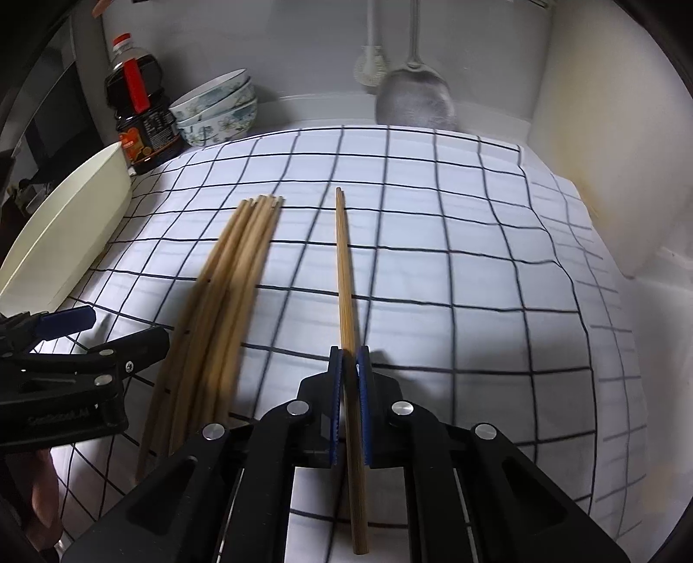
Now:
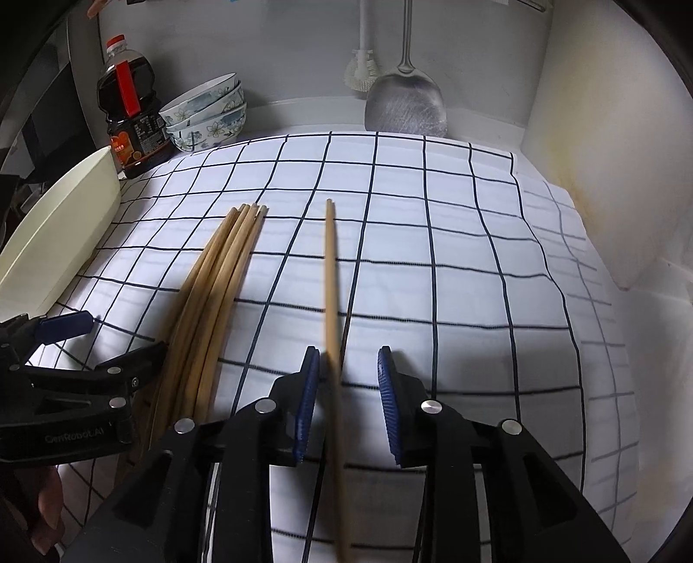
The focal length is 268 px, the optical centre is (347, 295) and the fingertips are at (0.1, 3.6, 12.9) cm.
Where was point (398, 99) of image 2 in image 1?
[407, 93]
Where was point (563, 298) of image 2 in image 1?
[572, 284]
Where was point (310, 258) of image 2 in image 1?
[329, 246]
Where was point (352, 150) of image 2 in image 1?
[365, 143]
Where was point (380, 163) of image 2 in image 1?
[393, 156]
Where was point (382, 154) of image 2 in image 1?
[394, 147]
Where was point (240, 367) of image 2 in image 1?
[263, 352]
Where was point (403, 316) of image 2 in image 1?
[422, 300]
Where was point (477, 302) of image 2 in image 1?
[491, 286]
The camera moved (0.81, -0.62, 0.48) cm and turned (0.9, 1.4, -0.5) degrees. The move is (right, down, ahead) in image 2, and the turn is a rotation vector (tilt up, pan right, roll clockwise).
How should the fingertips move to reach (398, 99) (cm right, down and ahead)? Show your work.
In image 1: (407, 93)
Lens distortion: too large to triangulate
Estimated depth ≈ 22.4 cm
Right of the camera ≈ 5.3 cm
Down from the camera ≈ -20.9 cm
From the fingertips = (right, down, depth) - fingertips = (5.3, -20.9, 22.4) - (0.1, 3.6, 12.9) = (5.2, -24.5, 9.5) cm
Would closing now pinch that exact spot? no
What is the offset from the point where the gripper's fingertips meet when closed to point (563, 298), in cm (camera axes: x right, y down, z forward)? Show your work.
In image 1: (572, 284)
Lens distortion: too large to triangulate
Estimated depth ≈ 13.6 cm
Right of the camera ≈ 14.4 cm
Down from the camera ≈ 0.2 cm
From the fingertips = (right, down, depth) - fingertips = (14.4, 0.2, 13.6) - (0.1, 3.6, 12.9) = (14.3, -3.4, 0.7) cm
Would closing now pinch that exact spot? no
